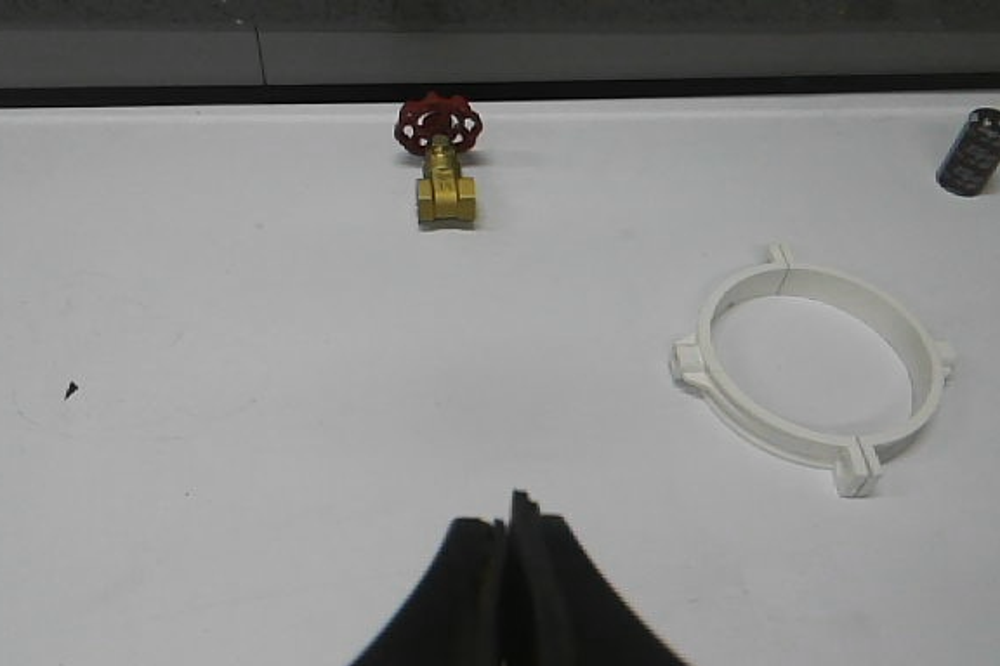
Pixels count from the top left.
The 3D distance between the small black cylinder @ (986, 134) and the brass fitting @ (447, 195) comes to 32.3 centimeters.
As far as I can tell, the small black cylinder @ (986, 134) is 51.0 centimeters from the camera.
The brass fitting @ (447, 195) is approximately 2.6 centimeters in width.
